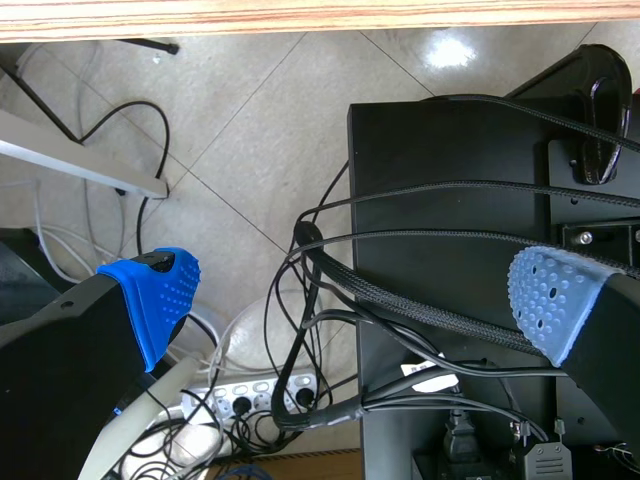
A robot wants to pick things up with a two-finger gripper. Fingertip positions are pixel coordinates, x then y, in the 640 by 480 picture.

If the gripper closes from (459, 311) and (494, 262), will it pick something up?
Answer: No

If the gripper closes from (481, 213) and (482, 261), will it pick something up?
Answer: Yes

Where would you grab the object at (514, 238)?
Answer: [[444, 214], [449, 251]]

